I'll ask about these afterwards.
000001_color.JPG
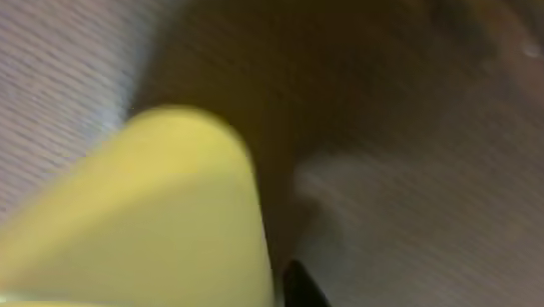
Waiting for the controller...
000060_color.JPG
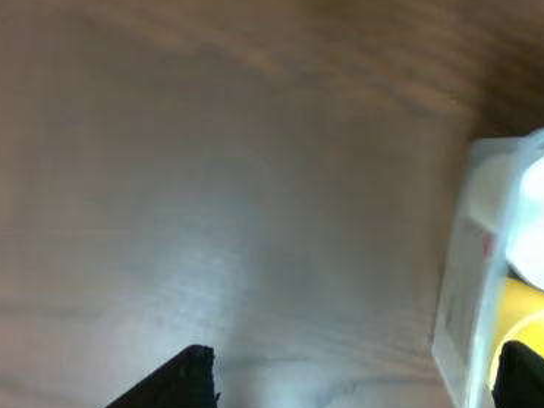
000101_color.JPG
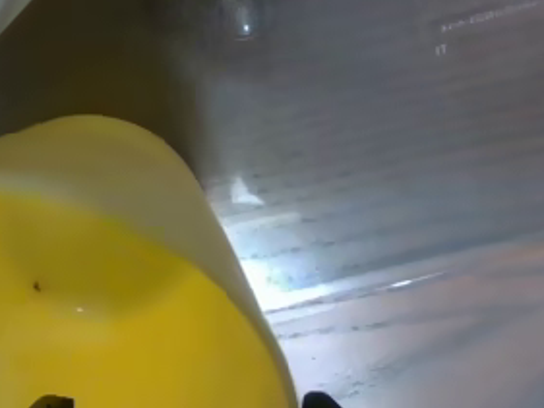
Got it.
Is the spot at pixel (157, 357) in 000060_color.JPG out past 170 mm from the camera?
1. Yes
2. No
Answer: 1
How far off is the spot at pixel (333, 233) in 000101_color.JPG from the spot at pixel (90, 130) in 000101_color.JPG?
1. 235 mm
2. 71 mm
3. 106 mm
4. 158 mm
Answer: 2
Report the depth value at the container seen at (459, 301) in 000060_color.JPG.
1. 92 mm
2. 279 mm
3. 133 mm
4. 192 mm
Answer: 2
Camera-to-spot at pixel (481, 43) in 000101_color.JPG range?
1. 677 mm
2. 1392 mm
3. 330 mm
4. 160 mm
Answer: 4
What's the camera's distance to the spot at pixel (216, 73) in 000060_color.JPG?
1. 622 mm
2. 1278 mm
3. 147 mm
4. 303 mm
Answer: 4
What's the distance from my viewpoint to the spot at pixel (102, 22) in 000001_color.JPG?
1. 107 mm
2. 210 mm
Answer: 1
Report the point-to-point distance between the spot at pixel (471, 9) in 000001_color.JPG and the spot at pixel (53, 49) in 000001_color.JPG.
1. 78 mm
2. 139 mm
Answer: 2
